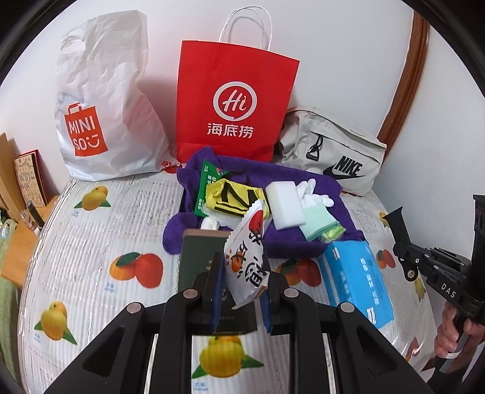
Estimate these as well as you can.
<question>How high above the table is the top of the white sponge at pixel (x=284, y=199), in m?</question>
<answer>0.061 meters</answer>
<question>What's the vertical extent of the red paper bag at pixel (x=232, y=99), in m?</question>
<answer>0.260 meters</answer>
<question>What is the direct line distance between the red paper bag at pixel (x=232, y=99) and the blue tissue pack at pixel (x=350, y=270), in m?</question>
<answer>0.358 meters</answer>
